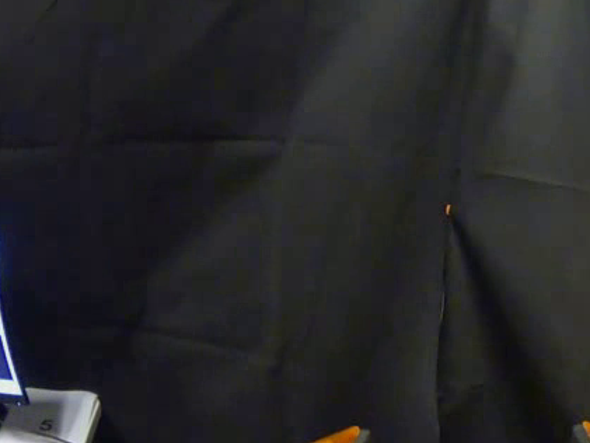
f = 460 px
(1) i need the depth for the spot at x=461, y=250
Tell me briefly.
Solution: That's 58.9 cm.
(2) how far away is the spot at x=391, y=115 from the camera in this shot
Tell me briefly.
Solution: 59.1 cm.
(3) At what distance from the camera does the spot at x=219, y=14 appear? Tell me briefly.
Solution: About 59.0 cm from the camera.
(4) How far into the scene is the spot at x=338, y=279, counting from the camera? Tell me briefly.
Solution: It's 63.8 cm away.
